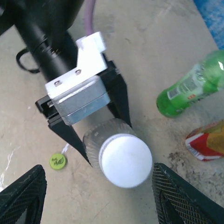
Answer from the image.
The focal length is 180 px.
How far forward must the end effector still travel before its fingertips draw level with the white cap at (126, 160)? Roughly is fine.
about 4 cm
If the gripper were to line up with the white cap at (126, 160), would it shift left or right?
right
